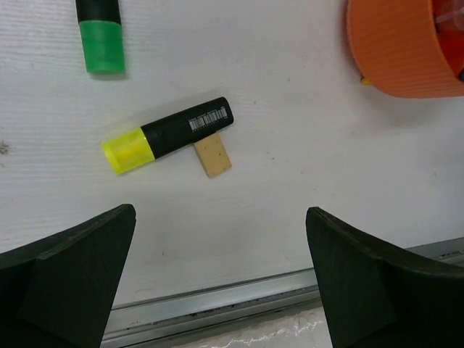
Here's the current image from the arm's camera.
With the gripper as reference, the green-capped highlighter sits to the left.
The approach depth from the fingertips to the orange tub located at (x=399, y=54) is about 128mm.
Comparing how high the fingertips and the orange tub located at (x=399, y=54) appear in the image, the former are lower.
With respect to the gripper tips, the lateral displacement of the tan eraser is 10mm left.
